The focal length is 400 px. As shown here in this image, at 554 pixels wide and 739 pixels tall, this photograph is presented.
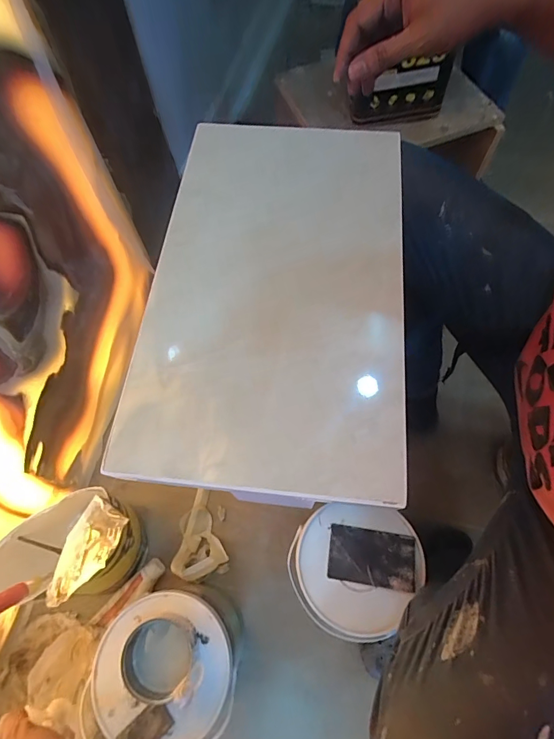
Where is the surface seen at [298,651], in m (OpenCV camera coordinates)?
(0.038, 0.490, 0.698)

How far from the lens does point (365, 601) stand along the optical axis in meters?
0.529

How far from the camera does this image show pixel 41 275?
1.919 ft

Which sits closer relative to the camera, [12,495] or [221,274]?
[221,274]

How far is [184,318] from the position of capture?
1.019ft

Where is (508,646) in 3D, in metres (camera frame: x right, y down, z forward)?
(0.178, 0.213, 0.308)

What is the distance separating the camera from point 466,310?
1.683 ft

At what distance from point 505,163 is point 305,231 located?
47.32 inches

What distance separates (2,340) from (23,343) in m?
0.037

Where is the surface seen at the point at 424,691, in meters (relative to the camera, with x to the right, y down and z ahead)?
(0.111, 0.241, 0.300)

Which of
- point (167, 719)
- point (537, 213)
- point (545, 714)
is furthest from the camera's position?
point (537, 213)

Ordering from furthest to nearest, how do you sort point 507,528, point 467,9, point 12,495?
point 12,495 → point 507,528 → point 467,9

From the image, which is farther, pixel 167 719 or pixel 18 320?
pixel 18 320

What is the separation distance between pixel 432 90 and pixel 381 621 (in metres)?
0.841

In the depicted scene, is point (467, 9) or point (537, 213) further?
point (537, 213)

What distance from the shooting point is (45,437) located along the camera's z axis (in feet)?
2.210

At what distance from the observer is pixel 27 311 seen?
57.0cm

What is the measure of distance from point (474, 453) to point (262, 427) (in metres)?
0.695

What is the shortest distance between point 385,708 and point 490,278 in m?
0.452

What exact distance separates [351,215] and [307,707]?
0.754m

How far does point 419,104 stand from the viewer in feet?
2.370

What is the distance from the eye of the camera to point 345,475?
262mm

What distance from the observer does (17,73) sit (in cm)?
46.5
